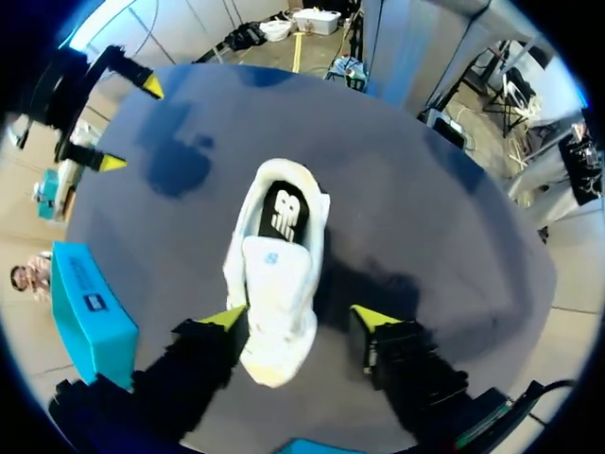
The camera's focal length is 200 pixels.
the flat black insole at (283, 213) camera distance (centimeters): 24.0
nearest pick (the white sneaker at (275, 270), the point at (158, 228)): white sneaker at (275, 270)
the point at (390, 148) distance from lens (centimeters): 28.2
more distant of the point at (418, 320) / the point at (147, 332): point at (147, 332)
